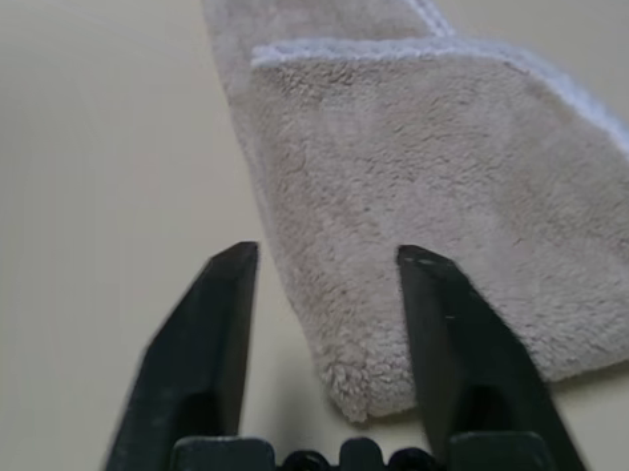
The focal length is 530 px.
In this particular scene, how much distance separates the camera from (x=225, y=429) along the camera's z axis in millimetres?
82

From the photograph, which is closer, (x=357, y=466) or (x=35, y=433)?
(x=357, y=466)

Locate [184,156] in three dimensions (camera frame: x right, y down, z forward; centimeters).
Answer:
(-5.6, -3.4, 22.0)

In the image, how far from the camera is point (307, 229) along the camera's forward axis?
0.192 metres

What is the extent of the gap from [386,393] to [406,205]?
7.5 centimetres

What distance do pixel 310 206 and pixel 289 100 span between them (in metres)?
0.058

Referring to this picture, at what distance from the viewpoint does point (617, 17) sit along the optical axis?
1.062 ft

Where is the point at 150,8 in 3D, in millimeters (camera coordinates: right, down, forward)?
(-97, -136, 297)

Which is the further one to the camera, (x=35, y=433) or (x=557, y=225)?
(x=557, y=225)

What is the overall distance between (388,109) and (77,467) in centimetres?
17.9

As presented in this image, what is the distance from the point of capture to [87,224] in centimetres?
19.3

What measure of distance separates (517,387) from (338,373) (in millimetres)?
83

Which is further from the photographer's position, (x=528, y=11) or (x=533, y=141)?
(x=528, y=11)

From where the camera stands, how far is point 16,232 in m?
0.188

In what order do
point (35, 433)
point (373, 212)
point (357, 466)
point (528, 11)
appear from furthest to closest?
point (528, 11) > point (373, 212) > point (35, 433) > point (357, 466)

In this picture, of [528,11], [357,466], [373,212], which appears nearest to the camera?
[357,466]

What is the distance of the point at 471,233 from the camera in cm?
19.8

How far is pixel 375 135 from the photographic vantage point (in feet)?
0.727

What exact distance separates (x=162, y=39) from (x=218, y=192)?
0.122 meters

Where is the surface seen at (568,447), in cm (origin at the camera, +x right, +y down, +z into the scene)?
(3.4, 2.8, 7.3)

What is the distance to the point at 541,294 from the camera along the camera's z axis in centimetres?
18.3

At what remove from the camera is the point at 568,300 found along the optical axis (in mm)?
181

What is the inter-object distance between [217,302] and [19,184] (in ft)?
0.502
